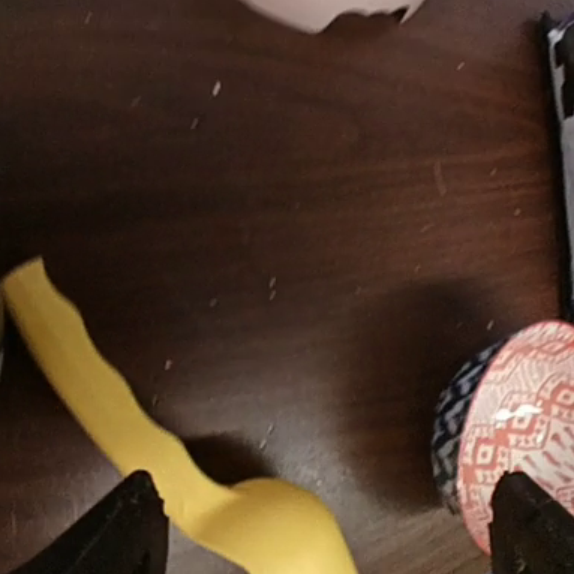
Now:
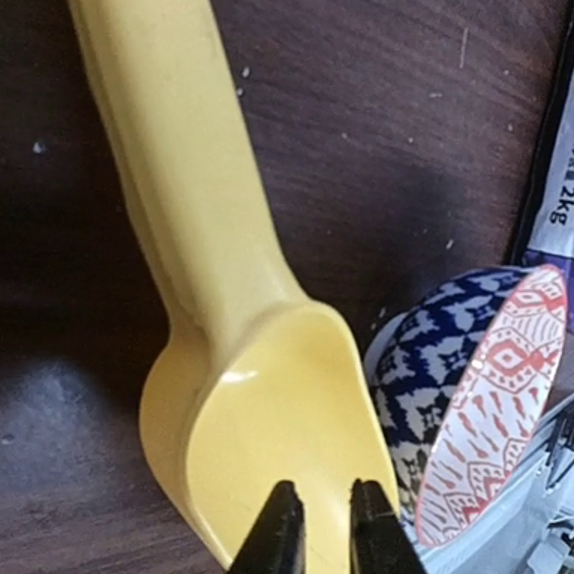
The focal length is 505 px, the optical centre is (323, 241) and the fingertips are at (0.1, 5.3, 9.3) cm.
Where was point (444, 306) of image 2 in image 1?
[458, 381]
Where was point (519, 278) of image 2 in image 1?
[504, 343]
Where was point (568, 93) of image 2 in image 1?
[562, 156]
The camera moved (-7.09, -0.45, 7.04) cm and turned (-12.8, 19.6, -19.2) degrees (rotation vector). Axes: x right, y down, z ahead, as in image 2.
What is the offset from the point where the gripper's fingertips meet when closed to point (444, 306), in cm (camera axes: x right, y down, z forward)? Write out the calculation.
In image 1: (458, 381)
Lens distortion: small
With the camera's turn undone = (458, 381) rotated by (12.8, -19.6, 19.2) degrees = (251, 270)
Disparity in x = 251 - 444 = -193 px
Pixels from centre = 251 - 323 = -72 px
Depth = (focal length * move right - pixels from centre * move ahead) / disparity = (505 * (-7.09) - (-72) * 7.04) / (-193) = (-3580.45 - (-506.88)) / (-193) = -3073.57 / (-193) = 15.9 cm
Right of the camera = (x - centre x) * depth / focal length = (444 - 323) * 15.9 / 505 = 3.8 cm
Down from the camera = (y - centre y) * depth / focal length = (306 - 241) * 15.9 / 505 = 2.0 cm
Offset = (right, down, depth) - fingertips = (3.8, 2.0, 15.9) - (0.1, 5.3, 9.3) = (3.7, -3.3, 6.6) cm
Between the fingers? no
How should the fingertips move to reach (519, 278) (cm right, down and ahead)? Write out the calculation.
In image 1: (504, 343)
Lens distortion: noticeable, but triangulation still works here
With the camera's turn undone = (504, 343) rotated by (12.8, -19.6, 19.2) degrees = (303, 249)
Disparity in x = 303 - 519 = -216 px
Pixels from centre = 303 - 323 = -20 px
Depth = (focal length * move right - pixels from centre * move ahead) / disparity = (505 * (-7.09) - (-20) * 7.04) / (-216) = (-3580.45 - (-140.8)) / (-216) = -3439.65 / (-216) = 15.9 cm
Right of the camera ~ 6.5 cm
Down from the camera ~ 1.2 cm
Offset = (right, down, depth) - fingertips = (6.5, 1.2, 15.9) - (0.1, 5.3, 9.3) = (6.4, -4.1, 6.6) cm
Between the fingers? no
